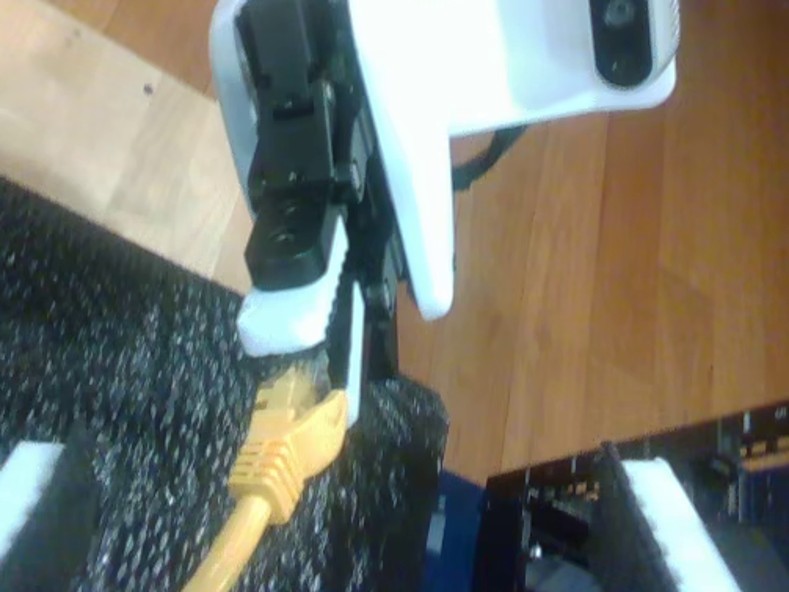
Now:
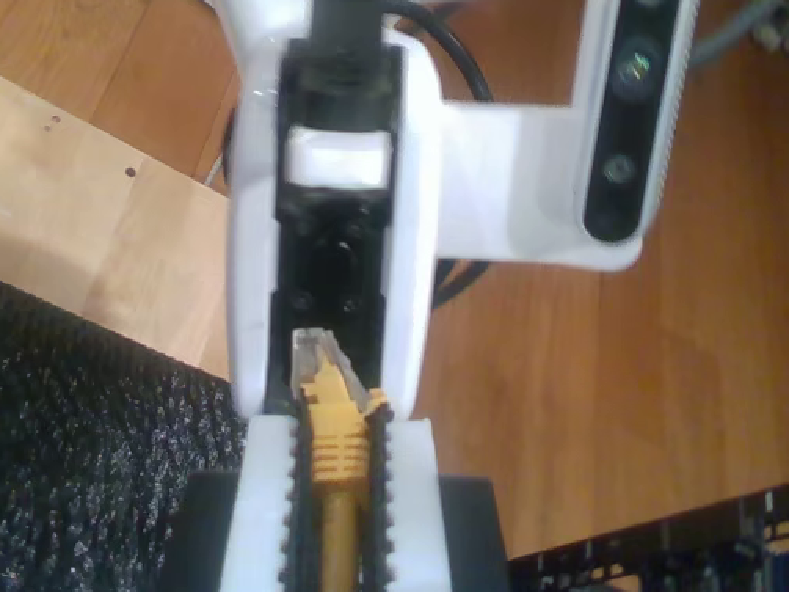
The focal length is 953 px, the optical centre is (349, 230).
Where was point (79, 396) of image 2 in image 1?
[102, 300]
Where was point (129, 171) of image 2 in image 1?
[146, 89]
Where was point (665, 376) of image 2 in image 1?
[658, 313]
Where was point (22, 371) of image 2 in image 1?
[50, 274]
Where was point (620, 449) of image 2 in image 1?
[610, 382]
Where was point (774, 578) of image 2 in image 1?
[746, 493]
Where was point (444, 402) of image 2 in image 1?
[441, 331]
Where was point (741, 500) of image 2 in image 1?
[720, 419]
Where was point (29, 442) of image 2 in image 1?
[56, 340]
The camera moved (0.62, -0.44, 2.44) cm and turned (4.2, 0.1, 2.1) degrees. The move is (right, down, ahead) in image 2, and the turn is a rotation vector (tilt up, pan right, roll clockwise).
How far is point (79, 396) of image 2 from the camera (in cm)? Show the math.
In image 1: (102, 300)
Lens distortion: small
Without the rotation = (102, 300) rotated by (-4.2, -0.1, -2.1) degrees = (102, 380)
Shift in x = 102 - 79 = 23 px
Pixels from centre = 102 - 349 = -247 px
Depth = (focal length * move right - pixels from centre * move ahead) / shift = (953 * 0.62 - (-247) * 2.44) / 23 = (590.86 - (-602.68)) / 23 = 1193.54 / 23 = 51.9 cm
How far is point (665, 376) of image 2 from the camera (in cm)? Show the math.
In image 1: (658, 313)
Lens distortion: small
Without the rotation = (658, 313) rotated by (-4.2, -0.1, -2.1) degrees = (663, 372)
Shift in y = 372 - 376 = -4 px, too small to triangulate
Depth: about 228.5 cm
